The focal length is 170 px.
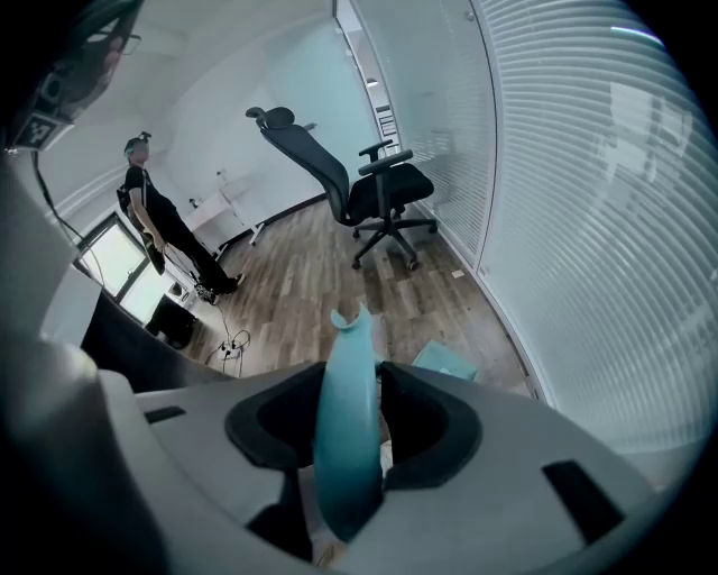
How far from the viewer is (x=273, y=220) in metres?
2.627

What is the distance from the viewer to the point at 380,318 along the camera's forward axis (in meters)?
0.905

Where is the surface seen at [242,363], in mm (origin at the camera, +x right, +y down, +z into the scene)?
(-813, 563, 968)

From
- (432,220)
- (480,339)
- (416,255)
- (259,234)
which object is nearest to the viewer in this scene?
(480,339)

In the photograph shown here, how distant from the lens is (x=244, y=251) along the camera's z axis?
2.267 m

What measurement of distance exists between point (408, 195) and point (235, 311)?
1695 mm

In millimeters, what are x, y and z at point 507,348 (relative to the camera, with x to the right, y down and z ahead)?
(655, 293, 573)

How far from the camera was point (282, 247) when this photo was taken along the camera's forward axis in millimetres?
1870

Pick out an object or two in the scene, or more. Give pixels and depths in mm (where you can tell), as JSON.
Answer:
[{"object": "handle", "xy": [347, 428]}, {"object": "pan", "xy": [445, 362], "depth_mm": 641}, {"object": "person", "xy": [152, 219]}, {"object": "black office chair", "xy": [377, 180], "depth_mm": 689}]

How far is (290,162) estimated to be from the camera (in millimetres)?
2011

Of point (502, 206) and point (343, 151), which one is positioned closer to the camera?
point (502, 206)

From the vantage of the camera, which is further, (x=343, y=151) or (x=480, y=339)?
(x=343, y=151)

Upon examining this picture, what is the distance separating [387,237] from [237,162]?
2.493m

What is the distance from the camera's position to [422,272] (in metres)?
1.006

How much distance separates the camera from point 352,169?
2144 millimetres

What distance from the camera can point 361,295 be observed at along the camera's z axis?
1.051 m

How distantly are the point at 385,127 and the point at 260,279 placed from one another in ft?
8.424

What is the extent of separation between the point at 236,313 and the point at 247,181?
205.3cm
